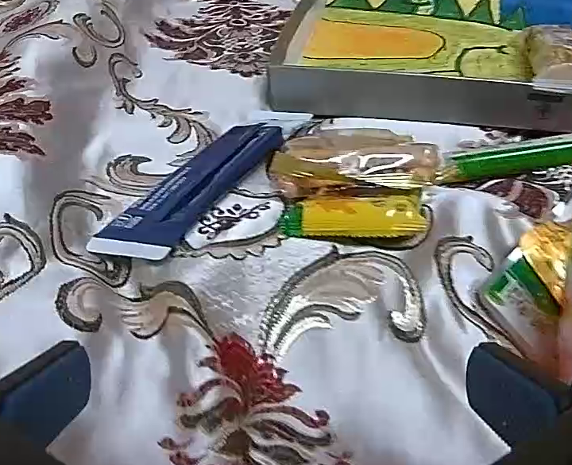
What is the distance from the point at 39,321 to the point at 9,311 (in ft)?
0.040

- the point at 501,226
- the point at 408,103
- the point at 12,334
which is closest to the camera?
the point at 12,334

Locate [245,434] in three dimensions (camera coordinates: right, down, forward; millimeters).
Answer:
(-13, 68, 192)

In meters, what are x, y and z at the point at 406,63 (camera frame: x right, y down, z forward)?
(0.096, -0.134, 0.450)

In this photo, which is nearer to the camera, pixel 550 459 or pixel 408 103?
pixel 550 459

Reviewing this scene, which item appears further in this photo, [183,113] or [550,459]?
[183,113]

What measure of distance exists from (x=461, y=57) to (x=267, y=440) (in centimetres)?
36.6

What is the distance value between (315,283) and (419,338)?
0.157 ft

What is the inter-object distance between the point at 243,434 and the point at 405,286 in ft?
0.309

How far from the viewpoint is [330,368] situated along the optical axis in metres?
0.223

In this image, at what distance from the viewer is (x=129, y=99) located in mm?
401

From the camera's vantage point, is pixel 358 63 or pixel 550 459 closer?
pixel 550 459

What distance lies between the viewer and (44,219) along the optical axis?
0.250 m

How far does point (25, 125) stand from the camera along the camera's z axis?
28.9 cm

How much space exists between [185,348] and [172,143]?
0.600ft

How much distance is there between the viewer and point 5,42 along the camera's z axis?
379 mm

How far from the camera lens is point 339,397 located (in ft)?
0.708

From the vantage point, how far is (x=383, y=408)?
21.2cm

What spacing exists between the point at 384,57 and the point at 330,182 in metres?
0.233

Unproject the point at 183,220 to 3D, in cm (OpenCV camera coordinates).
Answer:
(-4.7, -0.5, 27.1)

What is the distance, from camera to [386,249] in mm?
251

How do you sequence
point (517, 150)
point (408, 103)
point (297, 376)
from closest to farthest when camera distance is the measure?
point (297, 376)
point (517, 150)
point (408, 103)

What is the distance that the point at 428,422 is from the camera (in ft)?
0.679
